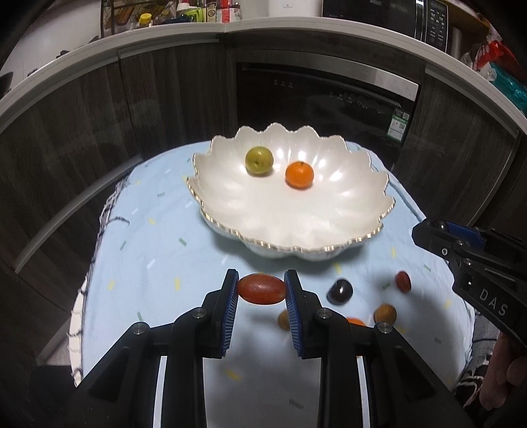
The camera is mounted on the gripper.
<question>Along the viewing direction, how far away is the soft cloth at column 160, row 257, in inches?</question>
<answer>9.2 inches.</answer>
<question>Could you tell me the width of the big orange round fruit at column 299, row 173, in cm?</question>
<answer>It measures about 4.6 centimetres.</answer>
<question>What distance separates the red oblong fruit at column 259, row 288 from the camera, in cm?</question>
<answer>The camera is 10.8 centimetres from the red oblong fruit at column 259, row 288.</answer>
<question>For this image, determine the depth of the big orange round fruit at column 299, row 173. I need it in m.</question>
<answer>Close to 0.301 metres.</answer>
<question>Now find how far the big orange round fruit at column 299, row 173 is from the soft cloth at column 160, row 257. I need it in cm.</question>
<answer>Looks like 23.4 centimetres.</answer>
